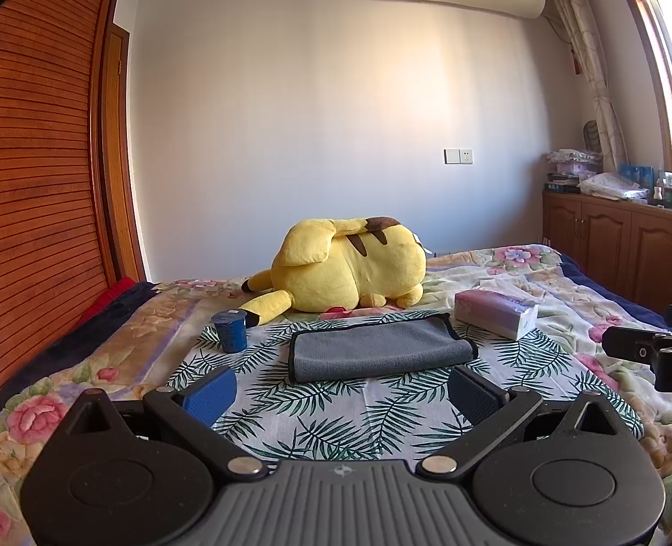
From where the picture was taken, pixel (524,68) is about 4.9 feet away.
Measured from the camera, the leaf-printed cloth at (323,410) is 1.3 feet away.
The z-distance from the camera to pixel (525,163) is 5.4 feet.
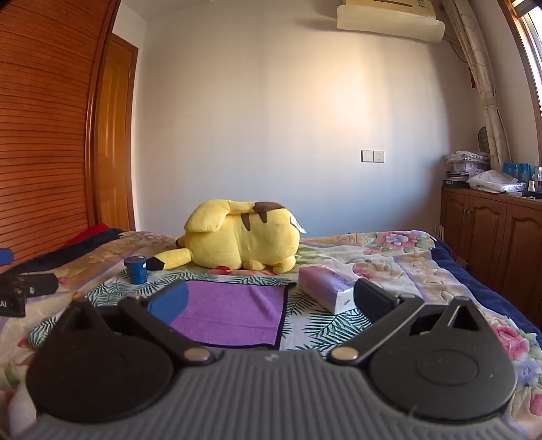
From where the picture was taken, the towel at (234,311) is about 1.6 feet away.
Measured from the camera, pixel (432,103) is 4.8 feet away.
The z-distance from the camera to pixel (340,32) is 4.8 feet.
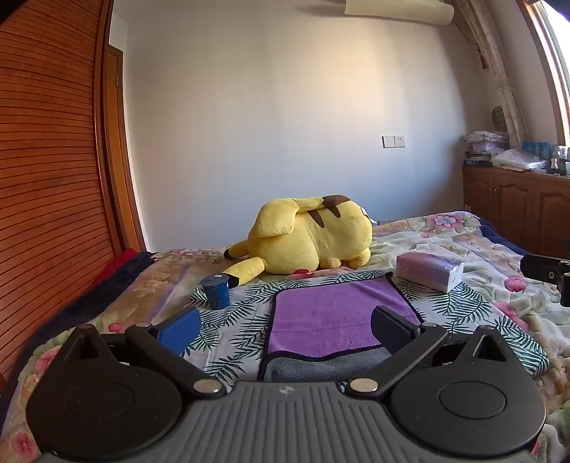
From where the picture was taken, pixel (156,344) is about 0.3 feet away.
Measured from the camera, the leaf-print cloth at (235,321) is 1.7 feet away.
The z-distance from the camera to pixel (299,260) is 2.4 feet.
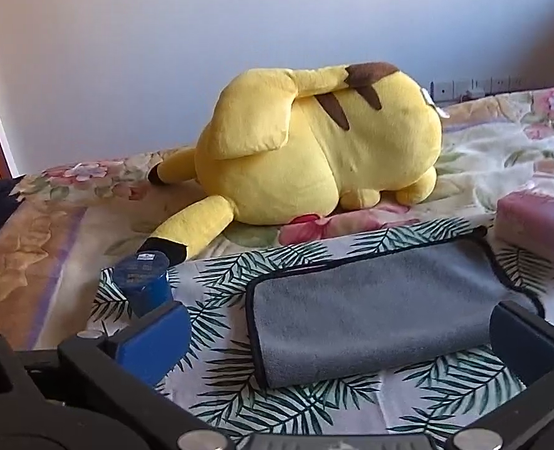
From where the picture was taken, the big yellow plush toy at (320,151) is about 2.2 feet away.
Measured from the camera, pixel (425,21) is 4.9 feet away.
The z-distance from the camera to the blue cup at (143,277) is 1.6 feet.
